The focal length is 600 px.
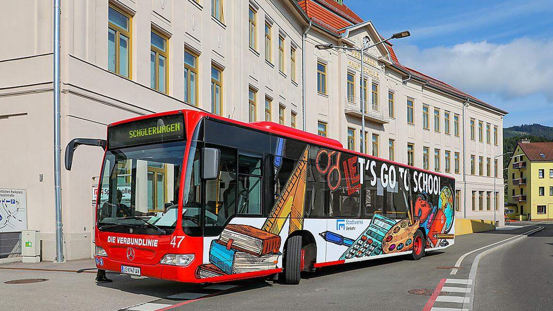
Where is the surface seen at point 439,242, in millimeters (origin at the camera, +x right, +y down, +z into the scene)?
(5715, 3054, 20946)

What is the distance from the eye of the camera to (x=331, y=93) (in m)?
37.4

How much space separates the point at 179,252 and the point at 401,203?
9995mm

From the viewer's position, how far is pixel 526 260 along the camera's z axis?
62.3 ft

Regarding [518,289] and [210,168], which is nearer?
[210,168]

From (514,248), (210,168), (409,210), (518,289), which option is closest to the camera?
(210,168)

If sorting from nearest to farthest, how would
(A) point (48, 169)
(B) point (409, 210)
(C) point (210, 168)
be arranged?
1. (C) point (210, 168)
2. (A) point (48, 169)
3. (B) point (409, 210)

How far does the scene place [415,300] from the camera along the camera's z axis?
10.0m

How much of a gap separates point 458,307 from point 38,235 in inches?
420

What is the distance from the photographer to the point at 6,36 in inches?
647

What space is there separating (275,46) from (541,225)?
57.4 m

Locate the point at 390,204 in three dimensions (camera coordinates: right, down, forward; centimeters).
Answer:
(324, 138, 1693)

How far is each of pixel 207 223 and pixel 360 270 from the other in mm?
6902

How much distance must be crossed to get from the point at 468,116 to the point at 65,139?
48.9 m

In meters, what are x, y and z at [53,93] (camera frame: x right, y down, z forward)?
(-5.78, -1.61, 15.43)

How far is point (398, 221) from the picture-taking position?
17.6 meters

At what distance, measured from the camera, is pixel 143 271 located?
373 inches

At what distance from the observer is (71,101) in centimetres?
1557

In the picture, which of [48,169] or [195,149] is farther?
[48,169]

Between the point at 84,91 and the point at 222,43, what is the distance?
9.47m

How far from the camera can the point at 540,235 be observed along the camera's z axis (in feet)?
144

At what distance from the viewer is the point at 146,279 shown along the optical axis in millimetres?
12243

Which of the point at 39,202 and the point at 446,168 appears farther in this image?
the point at 446,168
